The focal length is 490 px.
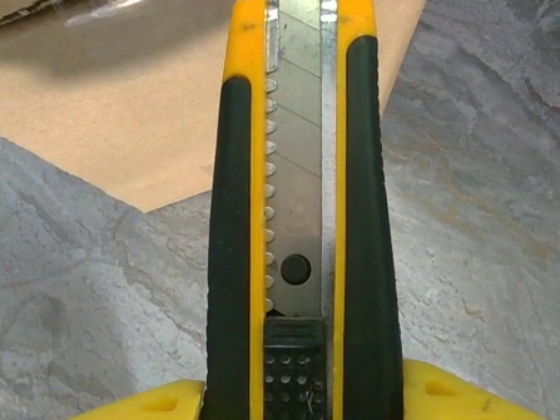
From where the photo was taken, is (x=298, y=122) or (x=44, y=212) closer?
(x=298, y=122)

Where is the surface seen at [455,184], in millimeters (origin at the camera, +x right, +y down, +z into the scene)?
(94, -13, 262)

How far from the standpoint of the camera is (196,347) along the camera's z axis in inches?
9.70

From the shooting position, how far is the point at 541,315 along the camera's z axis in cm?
24.8

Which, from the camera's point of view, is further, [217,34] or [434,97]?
[434,97]

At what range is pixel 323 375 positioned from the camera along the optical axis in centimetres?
8.0

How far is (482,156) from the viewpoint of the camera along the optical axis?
0.27 metres

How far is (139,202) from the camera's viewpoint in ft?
0.78

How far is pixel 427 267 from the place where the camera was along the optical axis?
0.830 feet

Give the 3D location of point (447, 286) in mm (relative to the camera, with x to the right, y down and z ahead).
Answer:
(87, 39, 251)

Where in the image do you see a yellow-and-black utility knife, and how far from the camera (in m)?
[295, 199], 0.089 m

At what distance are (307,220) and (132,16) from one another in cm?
6.2

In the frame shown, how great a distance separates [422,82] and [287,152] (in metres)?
0.21

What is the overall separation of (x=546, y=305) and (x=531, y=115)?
0.10 metres

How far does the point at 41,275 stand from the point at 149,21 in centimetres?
18.8

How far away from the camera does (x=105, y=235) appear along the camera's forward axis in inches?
10.17

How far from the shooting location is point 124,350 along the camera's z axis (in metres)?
0.25

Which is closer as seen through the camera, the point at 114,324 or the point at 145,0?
the point at 145,0
